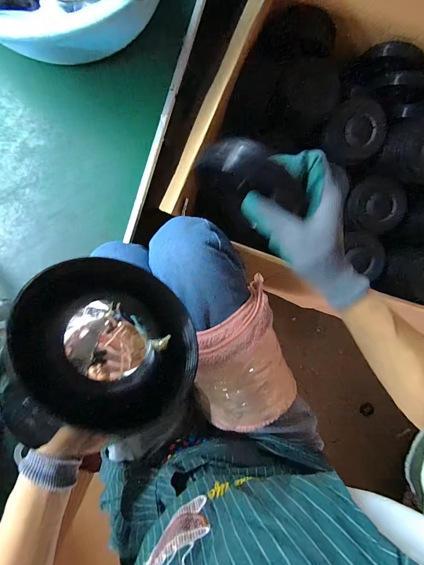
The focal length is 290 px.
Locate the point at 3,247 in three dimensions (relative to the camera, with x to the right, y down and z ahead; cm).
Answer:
(-31.9, -5.3, 44.3)

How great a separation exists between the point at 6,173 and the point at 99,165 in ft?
0.444

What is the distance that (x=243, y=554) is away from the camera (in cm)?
22.3

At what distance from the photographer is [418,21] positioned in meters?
0.496

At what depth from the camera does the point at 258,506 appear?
0.268 m

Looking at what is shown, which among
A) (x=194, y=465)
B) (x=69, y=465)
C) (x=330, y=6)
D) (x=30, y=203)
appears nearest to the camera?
(x=69, y=465)

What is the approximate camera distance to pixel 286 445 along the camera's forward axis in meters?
0.406

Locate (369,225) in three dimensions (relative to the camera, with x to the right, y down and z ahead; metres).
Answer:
(0.344, -0.124, 0.631)

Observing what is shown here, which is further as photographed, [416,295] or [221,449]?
[416,295]

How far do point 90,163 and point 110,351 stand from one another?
13.54 inches

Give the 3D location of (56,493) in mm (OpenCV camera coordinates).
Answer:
(-166, 225, 308)

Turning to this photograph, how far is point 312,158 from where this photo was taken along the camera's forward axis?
279mm

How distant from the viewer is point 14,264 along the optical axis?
44.8 cm

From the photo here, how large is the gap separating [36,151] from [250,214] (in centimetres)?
35.8

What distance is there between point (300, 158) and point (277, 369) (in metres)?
0.271

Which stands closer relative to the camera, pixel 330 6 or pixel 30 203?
pixel 30 203

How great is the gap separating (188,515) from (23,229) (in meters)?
0.445

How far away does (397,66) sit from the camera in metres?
0.569

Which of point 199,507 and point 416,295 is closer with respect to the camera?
point 199,507

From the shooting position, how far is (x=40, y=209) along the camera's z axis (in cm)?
44.2

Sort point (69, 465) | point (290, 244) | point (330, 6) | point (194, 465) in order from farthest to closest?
1. point (330, 6)
2. point (194, 465)
3. point (69, 465)
4. point (290, 244)

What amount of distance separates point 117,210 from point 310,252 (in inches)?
12.42

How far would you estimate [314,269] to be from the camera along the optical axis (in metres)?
0.292
